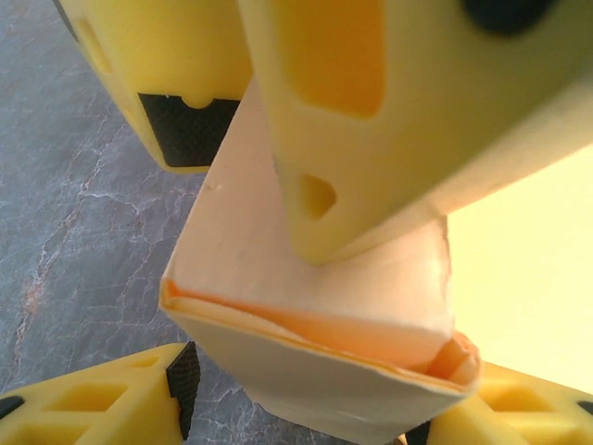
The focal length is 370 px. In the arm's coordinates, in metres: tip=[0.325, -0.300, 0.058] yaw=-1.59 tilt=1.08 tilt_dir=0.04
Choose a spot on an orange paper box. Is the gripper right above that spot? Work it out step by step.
Orange paper box: pixel (315, 371)
Where the gripper would land: (296, 358)
Offset right in the picture ≈ 0.008 m
Offset up in the picture ≈ -0.013 m
Picture right, in the arm's axes = (cos(yaw), sin(yaw)) = (cos(-1.59), sin(-1.59)) = (-0.019, -1.000)
Picture up, in the arm's axes = (-sin(yaw), cos(yaw)) = (1.000, -0.019)
Move = offset right × picture right + offset up × picture up = 0.008 × (-0.019, -1.000) + (-0.013) × (1.000, -0.019) = (-0.013, -0.008) m
New position = tip + move = (0.325, -0.300) + (-0.013, -0.008) = (0.312, -0.308) m
Length of the move = √((-0.013)² + (-0.008)²) = 0.015 m
Lined up (within 0.02 m)? 0.015 < 0.02, so yes
